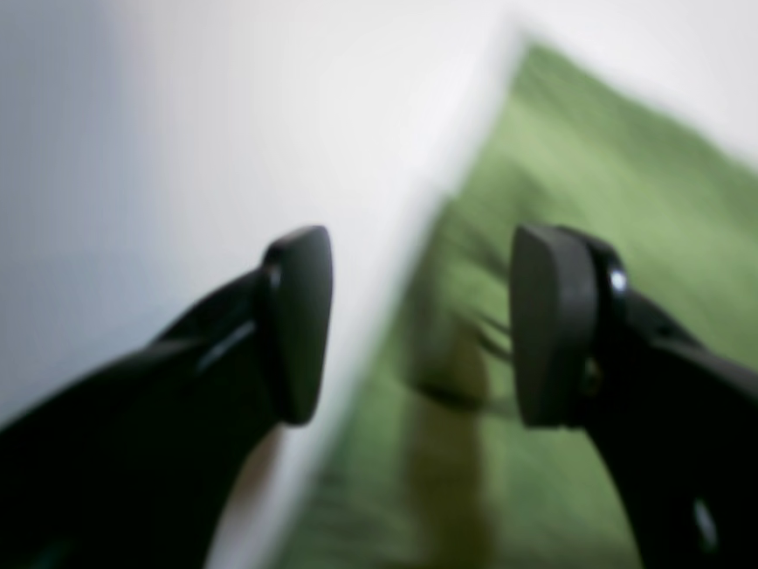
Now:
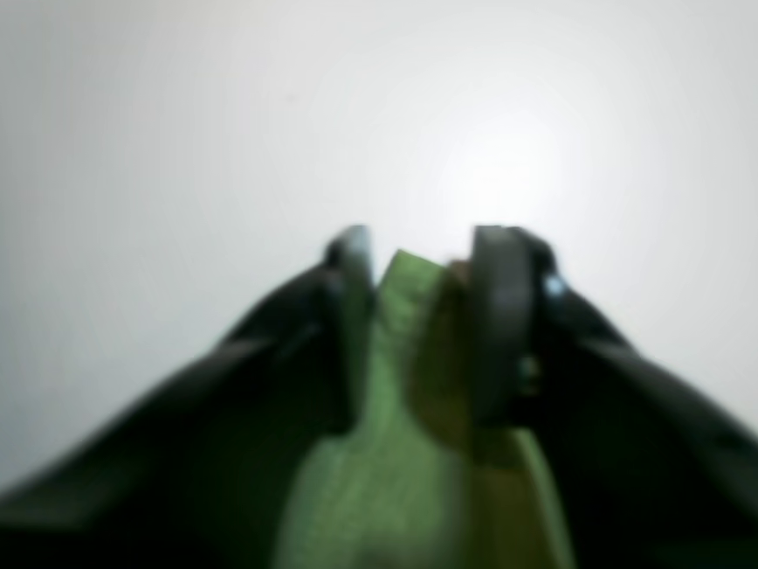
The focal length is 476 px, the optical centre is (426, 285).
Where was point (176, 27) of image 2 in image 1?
out of view
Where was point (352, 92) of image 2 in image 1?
out of view
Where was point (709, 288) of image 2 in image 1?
[737, 83]
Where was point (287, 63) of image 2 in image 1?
out of view
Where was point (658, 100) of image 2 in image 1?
out of view
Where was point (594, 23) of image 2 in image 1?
out of view
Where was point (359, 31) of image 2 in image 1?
out of view
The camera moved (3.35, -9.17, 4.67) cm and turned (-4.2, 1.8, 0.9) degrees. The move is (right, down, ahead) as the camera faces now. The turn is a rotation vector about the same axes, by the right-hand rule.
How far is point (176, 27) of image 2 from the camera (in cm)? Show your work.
Match in image 1: out of view, so can't triangulate
Depth by eye ≈ 13.0 cm
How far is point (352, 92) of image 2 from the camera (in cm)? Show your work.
Match in image 1: out of view, so can't triangulate
Depth by eye ≈ 13.0 cm
